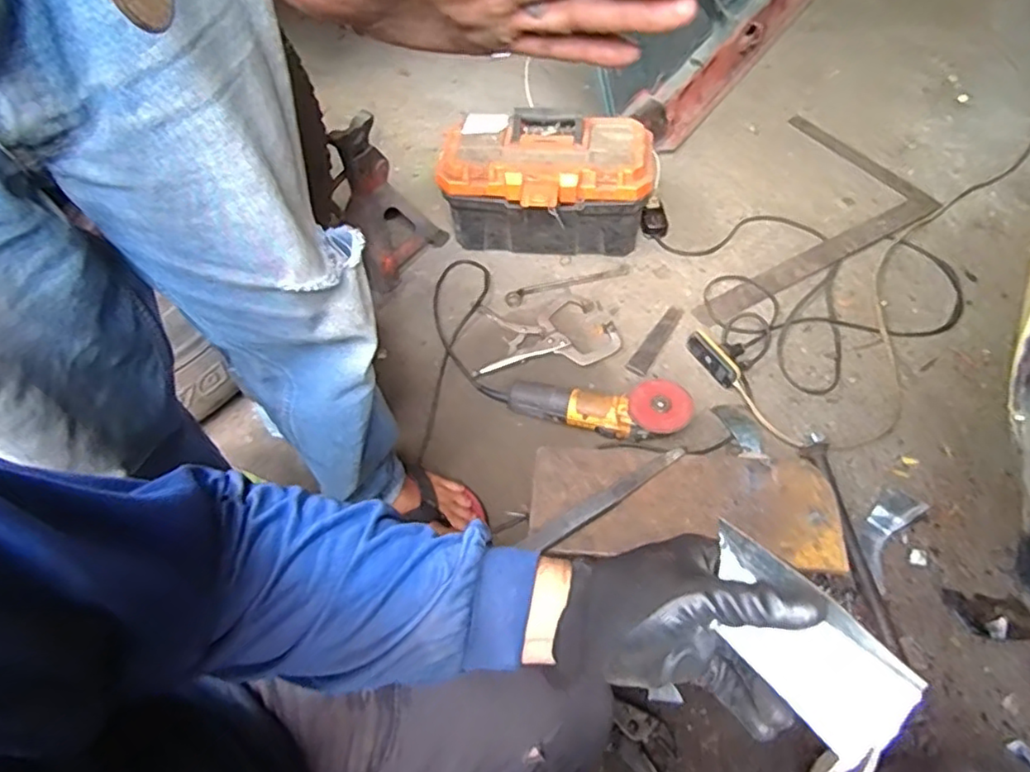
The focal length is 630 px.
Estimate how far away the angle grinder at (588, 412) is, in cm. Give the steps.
Opposite edges: (510, 408), (694, 404)
Real size across the view ≈ 29.0 cm
Size in pixels = sqrt((694 - 510)^2 + (408 - 404)^2) = 184 px
Distance = focal length * real size / size in pixels = 630 * 29.0 / 184 = 99.3 cm
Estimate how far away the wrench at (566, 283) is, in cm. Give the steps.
Opposite edges: (504, 301), (628, 265)
Real size across the view ≈ 24.7 cm
Size in pixels = sqrt((628 - 504)^2 + (301 - 265)^2) = 129 px
Distance = focal length * real size / size in pixels = 630 * 24.7 / 129 = 120.6 cm
